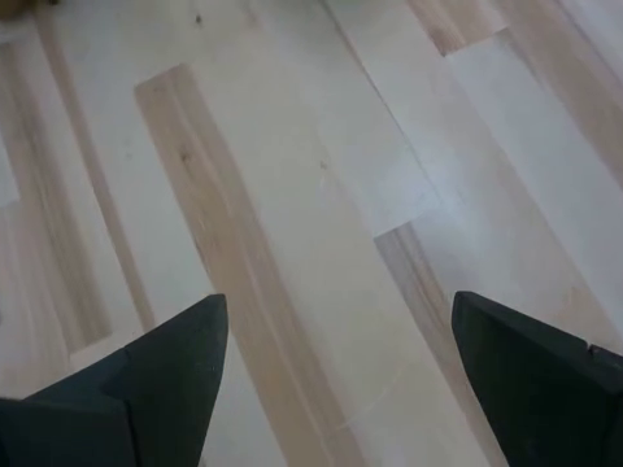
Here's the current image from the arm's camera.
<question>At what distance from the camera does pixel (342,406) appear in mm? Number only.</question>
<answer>213</answer>
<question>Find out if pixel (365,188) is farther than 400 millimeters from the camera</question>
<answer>no</answer>
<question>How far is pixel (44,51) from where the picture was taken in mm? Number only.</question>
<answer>272</answer>
